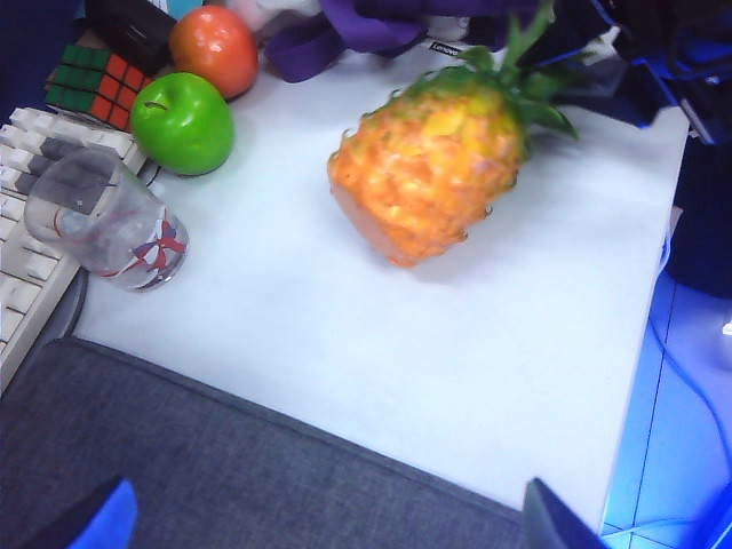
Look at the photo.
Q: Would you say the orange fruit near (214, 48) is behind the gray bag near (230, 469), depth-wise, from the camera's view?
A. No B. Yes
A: B
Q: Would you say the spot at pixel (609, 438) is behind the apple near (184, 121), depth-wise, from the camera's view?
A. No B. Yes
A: A
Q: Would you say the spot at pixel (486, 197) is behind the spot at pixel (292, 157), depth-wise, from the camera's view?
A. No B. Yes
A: A
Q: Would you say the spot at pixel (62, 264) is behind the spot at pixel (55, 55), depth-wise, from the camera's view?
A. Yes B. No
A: B
